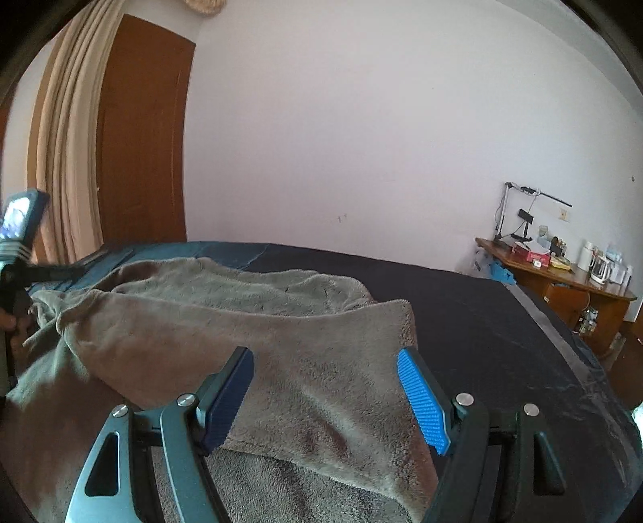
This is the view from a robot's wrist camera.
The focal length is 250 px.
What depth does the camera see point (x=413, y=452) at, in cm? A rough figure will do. 12
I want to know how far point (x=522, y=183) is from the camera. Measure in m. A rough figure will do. 1.23
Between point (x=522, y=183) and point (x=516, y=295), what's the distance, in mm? 1435
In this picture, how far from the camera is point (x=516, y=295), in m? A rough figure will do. 0.42
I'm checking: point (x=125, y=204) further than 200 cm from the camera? No
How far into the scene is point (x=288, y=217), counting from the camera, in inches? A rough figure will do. 64
